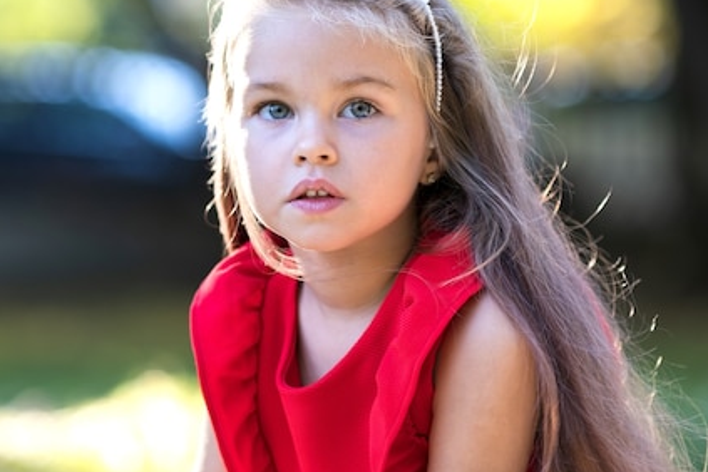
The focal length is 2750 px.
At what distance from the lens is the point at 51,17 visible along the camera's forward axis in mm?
57139

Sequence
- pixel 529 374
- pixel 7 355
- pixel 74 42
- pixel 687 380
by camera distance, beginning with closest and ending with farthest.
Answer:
pixel 529 374, pixel 687 380, pixel 7 355, pixel 74 42

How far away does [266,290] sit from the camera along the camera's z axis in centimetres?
473

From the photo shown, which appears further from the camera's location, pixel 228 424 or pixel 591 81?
pixel 591 81

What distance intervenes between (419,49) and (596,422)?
629mm

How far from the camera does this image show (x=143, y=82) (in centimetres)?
2191

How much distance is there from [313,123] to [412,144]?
20cm

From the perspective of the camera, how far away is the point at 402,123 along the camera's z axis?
4.17 meters

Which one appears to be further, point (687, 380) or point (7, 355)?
point (7, 355)

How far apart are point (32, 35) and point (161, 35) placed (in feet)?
119

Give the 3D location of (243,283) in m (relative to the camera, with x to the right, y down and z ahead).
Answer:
(-0.19, 0.08, 4.72)

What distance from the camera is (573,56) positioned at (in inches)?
1105

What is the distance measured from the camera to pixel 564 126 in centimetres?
2188

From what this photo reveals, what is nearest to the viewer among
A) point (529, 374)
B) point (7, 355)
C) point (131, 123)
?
point (529, 374)

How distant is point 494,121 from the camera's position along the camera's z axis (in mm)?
4364

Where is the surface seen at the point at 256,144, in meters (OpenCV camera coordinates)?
(-0.15, -0.14, 4.22)

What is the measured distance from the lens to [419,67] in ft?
13.8

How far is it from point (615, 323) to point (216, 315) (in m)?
0.67

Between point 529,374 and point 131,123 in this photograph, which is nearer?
point 529,374

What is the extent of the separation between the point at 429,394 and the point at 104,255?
17.0 meters

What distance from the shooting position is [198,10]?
30685 millimetres

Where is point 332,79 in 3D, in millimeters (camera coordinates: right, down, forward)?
(-32, -233, 4090)

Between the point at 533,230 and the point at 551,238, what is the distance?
10 centimetres
